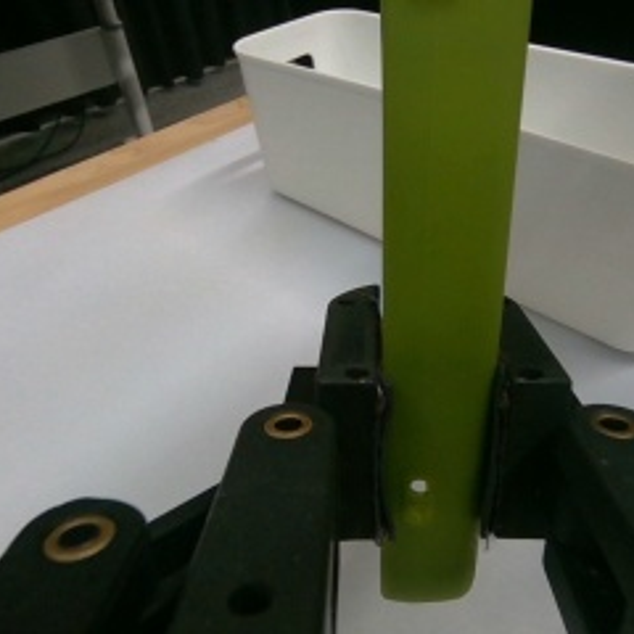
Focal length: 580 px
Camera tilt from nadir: 48 degrees
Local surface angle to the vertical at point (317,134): 3 degrees
